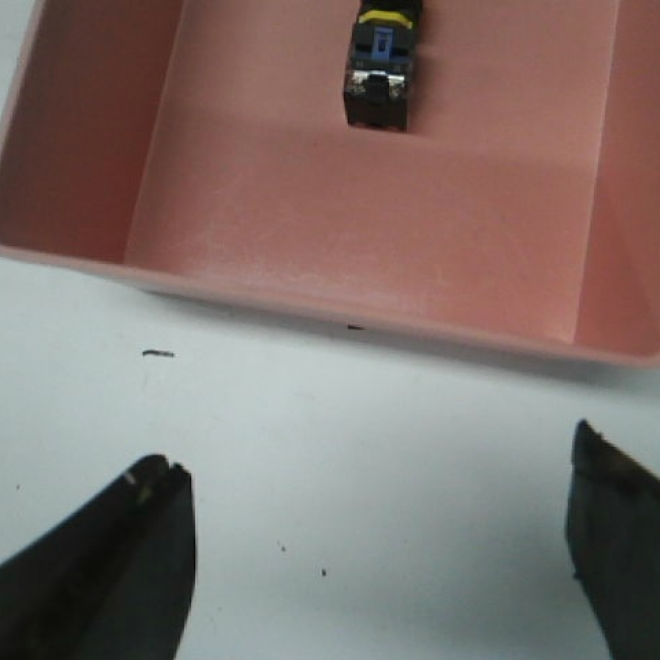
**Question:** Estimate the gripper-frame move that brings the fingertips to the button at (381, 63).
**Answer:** 0.4 cm to the right, 6.9 cm up, 22.7 cm forward

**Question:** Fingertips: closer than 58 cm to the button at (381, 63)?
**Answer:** yes

